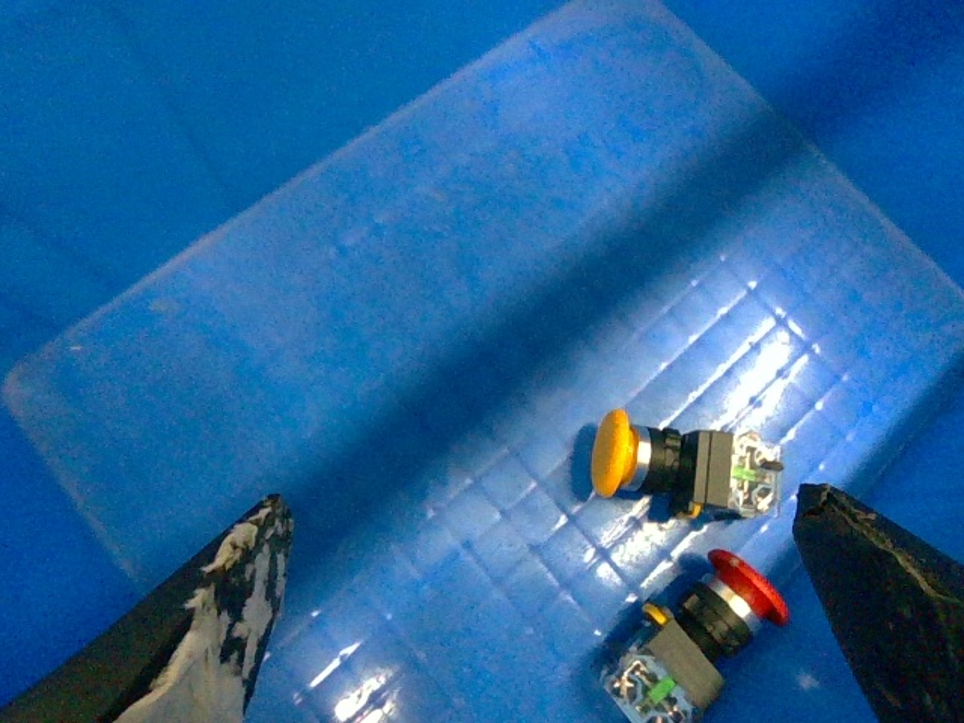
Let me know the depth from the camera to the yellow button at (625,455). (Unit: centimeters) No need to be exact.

That's 25 cm.

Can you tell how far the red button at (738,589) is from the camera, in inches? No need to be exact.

Maybe 9 in.

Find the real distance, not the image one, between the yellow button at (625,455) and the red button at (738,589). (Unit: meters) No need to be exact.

The distance is about 0.07 m.

